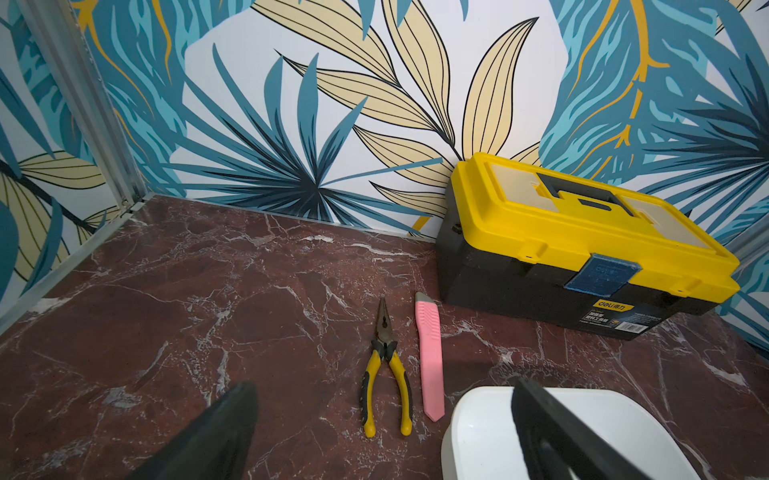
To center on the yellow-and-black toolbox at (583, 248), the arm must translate right.
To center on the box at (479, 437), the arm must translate right.
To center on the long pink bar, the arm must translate right.
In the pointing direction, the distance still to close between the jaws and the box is 4.3 inches.
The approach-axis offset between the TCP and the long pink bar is 7.1 inches.
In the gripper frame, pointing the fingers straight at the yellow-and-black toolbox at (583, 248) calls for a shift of 9.4 inches to the right and 2.6 inches down.
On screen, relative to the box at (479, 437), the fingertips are higher.
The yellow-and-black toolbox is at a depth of 12.7 inches.
